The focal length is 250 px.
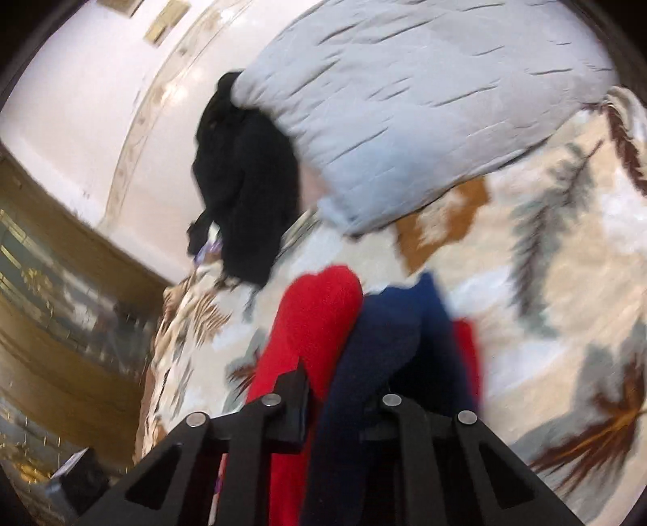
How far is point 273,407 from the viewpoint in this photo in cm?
7.3

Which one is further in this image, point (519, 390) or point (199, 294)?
point (199, 294)

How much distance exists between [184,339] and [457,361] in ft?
2.12

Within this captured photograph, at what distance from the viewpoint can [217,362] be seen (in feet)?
1.30

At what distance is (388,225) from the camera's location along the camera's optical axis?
273 millimetres

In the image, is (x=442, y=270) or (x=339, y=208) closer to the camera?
(x=442, y=270)

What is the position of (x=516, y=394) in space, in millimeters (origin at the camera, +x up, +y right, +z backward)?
(-75, 130, -122)

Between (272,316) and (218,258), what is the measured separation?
303mm

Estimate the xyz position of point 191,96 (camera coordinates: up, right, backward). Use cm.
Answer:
(57.3, -41.3, -50.2)

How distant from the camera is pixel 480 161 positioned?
0.648 ft

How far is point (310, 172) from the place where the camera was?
0.41 metres

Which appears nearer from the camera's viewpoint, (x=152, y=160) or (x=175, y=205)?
(x=152, y=160)

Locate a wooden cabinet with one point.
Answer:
(61, 316)

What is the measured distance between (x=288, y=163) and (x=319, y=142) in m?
0.17

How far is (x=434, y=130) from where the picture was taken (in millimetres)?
194

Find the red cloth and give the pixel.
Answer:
[316, 316]

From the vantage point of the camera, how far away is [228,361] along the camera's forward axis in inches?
14.85

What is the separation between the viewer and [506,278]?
16.7 centimetres

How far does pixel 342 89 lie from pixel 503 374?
1.061 ft
